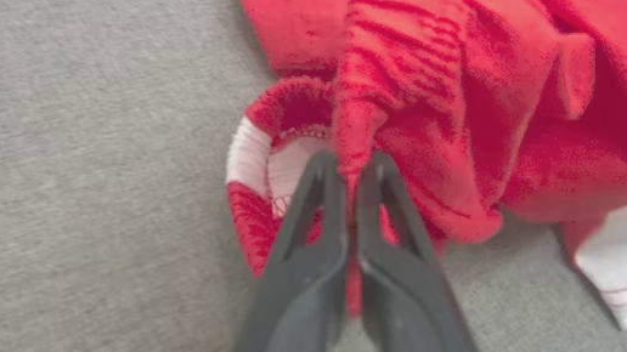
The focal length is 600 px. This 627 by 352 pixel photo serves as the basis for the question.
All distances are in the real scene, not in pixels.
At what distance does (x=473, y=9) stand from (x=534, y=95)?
0.024 m

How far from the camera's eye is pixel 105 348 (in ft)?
0.546

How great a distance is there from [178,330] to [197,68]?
0.317 ft

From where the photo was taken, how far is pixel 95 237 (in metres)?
0.180

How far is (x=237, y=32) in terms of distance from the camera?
24.0 centimetres

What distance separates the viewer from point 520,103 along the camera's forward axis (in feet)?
0.434

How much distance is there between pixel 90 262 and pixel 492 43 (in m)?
0.125

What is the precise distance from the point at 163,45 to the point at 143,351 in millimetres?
111

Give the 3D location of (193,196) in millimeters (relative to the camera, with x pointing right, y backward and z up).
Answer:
(-38, -196, -6)

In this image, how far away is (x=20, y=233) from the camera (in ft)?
0.570

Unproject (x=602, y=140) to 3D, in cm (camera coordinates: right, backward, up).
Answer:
(7.4, -14.8, 0.9)

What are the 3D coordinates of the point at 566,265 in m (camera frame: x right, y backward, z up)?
(0.103, -0.238, -0.036)

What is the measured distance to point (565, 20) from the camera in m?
0.133

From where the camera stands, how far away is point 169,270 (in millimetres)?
182

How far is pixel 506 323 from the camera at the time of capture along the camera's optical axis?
0.703ft

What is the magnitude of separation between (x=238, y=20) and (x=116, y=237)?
106mm

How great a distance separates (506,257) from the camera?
0.228 meters
